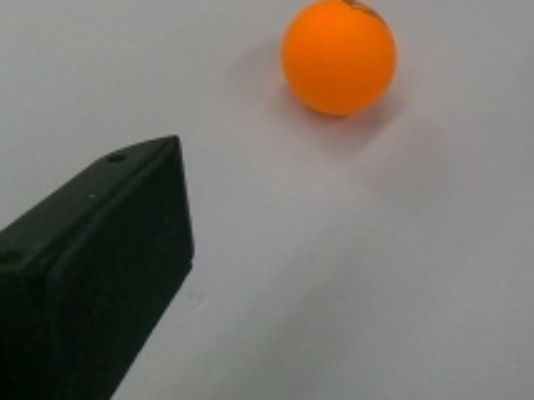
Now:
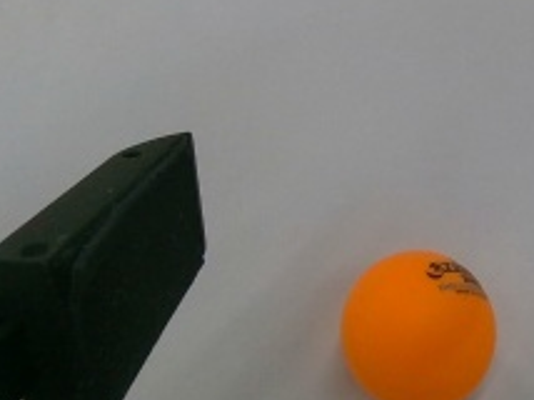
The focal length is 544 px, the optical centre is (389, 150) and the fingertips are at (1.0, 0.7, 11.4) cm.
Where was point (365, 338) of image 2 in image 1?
[299, 55]
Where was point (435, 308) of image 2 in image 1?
[347, 20]
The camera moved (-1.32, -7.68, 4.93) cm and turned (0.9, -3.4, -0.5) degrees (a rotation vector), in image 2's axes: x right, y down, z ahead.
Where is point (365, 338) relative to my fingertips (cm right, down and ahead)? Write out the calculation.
Same point in image 1: (299, 55)
Lens distortion: small
Corrected for the turn = (299, 55) rotated by (-0.9, 3.4, 0.5) degrees = (333, 64)
Disparity in y = 64 - 338 = -274 px
Pixels from centre = 64 - 150 = -86 px
Depth = (focal length * move down - pixels from centre * move ahead) / disparity = (544 * (-7.68) - (-86) * 4.93) / (-274) = (-4177.92 - (-423.98)) / (-274) = -3753.94 / (-274) = 13.7 cm
Right of the camera = (x - centre x) * depth / focal length = (365 - 389) * 13.7 / 544 = -0.6 cm
Down from the camera = (y - centre y) * depth / focal length = (338 - 150) * 13.7 / 544 = 4.7 cm
Offset = (right, down, depth) - fingertips = (-0.6, 4.7, 13.7) - (1.0, 0.7, 11.4) = (-1.6, 4.0, 2.3) cm
Would closing now pinch that exact spot? no
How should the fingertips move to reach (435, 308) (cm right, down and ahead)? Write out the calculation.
Same point in image 1: (347, 20)
Lens distortion: small
Corrected for the turn = (347, 20) rotated by (-0.9, 3.4, 0.5) degrees = (381, 29)
Disparity in y = 29 - 308 = -279 px
Pixels from centre = 29 - 150 = -121 px
Depth = (focal length * move down - pixels from centre * move ahead) / disparity = (544 * (-7.68) - (-121) * 4.93) / (-279) = (-4177.92 - (-596.53)) / (-279) = -3581.39 / (-279) = 12.8 cm
Right of the camera = (x - centre x) * depth / focal length = (435 - 389) * 12.8 / 544 = 1.1 cm
Down from the camera = (y - centre y) * depth / focal length = (308 - 150) * 12.8 / 544 = 3.7 cm
Offset = (right, down, depth) - fingertips = (1.1, 3.7, 12.8) - (1.0, 0.7, 11.4) = (0.1, 3.0, 1.4) cm
Would closing now pinch that exact spot? no
